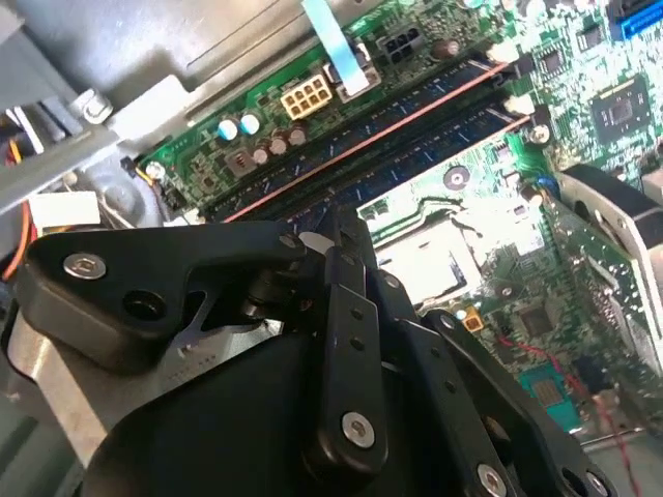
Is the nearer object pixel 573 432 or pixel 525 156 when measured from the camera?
pixel 525 156

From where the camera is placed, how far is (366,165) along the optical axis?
0.183m

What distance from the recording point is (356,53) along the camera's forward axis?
0.505 feet

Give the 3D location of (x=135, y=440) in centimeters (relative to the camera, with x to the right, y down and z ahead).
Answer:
(-2.5, 2.5, 5.3)

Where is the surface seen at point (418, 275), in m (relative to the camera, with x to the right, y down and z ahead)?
(0.046, 0.015, 0.213)

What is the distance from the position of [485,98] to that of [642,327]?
106mm

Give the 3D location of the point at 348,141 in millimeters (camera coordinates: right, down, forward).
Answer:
(7, -41, 158)

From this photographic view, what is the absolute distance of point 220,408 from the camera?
0.063 m

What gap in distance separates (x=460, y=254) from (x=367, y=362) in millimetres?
144

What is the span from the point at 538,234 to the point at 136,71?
20.7 cm

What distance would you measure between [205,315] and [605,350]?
23.7cm

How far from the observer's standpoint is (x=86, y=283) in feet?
0.218

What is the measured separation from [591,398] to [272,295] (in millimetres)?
220

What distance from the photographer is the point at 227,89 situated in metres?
0.180

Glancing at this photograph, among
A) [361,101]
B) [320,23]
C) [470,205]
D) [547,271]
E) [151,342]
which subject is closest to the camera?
[151,342]

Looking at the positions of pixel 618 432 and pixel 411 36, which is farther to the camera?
pixel 618 432

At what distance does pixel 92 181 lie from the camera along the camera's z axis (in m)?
0.203

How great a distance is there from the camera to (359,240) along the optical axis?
0.138m

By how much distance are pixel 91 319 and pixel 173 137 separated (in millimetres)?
144

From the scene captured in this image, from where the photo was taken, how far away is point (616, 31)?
0.157 metres

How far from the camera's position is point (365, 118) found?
168 mm

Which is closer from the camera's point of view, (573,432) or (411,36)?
(411,36)

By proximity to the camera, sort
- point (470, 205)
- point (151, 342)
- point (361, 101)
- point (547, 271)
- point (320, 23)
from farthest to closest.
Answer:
point (547, 271), point (470, 205), point (361, 101), point (320, 23), point (151, 342)
